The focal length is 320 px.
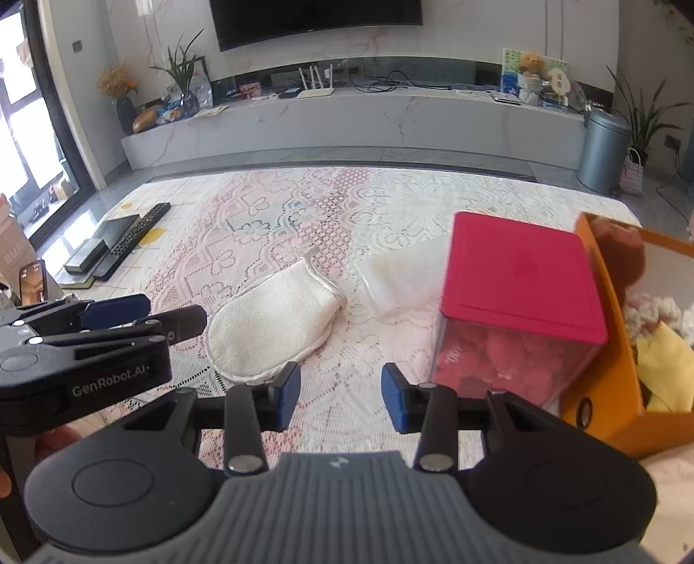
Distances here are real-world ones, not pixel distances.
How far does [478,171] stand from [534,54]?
0.840m

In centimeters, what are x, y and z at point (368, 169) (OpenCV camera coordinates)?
(4.8, -23.6, 58.4)

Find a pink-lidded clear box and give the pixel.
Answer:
(521,278)

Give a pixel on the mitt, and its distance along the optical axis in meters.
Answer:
(273, 321), 0.343 meters

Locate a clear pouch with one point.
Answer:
(399, 282)

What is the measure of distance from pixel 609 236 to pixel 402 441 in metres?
0.265

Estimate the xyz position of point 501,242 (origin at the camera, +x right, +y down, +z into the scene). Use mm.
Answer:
(121, -40, 226)

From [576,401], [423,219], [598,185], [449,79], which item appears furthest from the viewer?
[449,79]

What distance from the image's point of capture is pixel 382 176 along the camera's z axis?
0.555 meters

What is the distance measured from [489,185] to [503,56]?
1456mm

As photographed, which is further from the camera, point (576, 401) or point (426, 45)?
point (426, 45)

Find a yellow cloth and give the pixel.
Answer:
(664,365)

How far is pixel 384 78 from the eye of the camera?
1577 mm

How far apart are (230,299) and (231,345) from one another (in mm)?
70

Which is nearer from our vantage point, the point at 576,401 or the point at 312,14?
the point at 576,401

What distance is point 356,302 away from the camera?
0.359m

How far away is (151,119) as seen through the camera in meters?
1.834

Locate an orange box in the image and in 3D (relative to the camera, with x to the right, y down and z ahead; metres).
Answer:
[607,391], at (0.189, 0.069, 0.167)

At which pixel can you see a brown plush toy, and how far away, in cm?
(620, 247), 22.0 cm

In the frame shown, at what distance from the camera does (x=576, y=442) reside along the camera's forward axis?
0.178 feet

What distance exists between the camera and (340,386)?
292mm

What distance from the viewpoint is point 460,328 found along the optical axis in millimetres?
200

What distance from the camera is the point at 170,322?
0.153 meters
